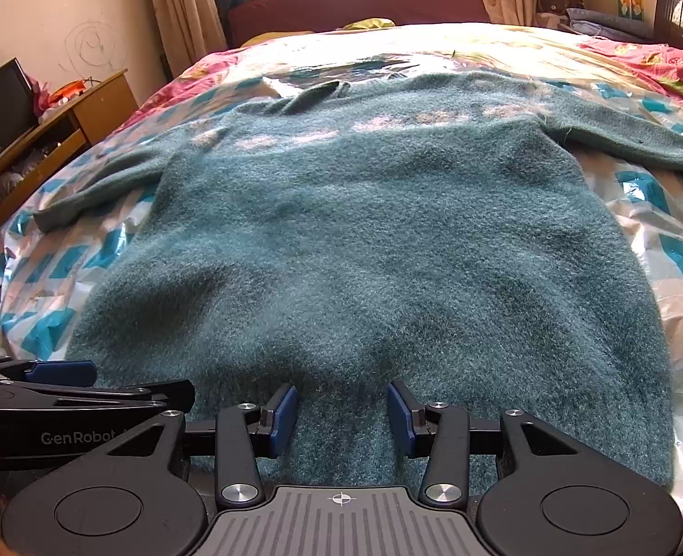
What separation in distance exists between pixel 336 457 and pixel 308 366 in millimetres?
46

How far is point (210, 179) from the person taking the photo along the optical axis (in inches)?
12.99

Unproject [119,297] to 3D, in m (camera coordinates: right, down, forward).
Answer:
(-0.173, 0.011, 0.232)

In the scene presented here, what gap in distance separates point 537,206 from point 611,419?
0.535 feet

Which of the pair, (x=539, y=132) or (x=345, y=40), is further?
(x=345, y=40)

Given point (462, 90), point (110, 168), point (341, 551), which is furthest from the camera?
point (110, 168)

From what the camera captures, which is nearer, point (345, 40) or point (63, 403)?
point (63, 403)

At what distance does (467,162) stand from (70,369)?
1.121ft

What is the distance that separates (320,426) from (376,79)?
0.49m

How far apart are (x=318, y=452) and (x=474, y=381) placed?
82mm

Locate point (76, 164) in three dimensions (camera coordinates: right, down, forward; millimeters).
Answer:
(-630, -287, 623)

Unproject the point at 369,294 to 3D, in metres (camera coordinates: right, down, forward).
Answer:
(0.016, 0.010, 0.200)

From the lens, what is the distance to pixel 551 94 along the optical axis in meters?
0.34

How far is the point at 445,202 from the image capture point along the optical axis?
0.819ft

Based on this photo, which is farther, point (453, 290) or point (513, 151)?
point (513, 151)

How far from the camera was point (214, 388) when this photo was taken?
175 millimetres

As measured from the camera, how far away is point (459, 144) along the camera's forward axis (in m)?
0.29

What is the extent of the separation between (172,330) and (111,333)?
0.200ft

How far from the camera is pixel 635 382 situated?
122 mm

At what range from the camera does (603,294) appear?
0.16 m

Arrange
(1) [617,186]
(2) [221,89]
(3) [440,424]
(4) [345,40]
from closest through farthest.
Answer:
(3) [440,424] → (1) [617,186] → (2) [221,89] → (4) [345,40]

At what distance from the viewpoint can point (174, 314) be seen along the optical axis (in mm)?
222

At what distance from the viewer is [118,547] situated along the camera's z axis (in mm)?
33
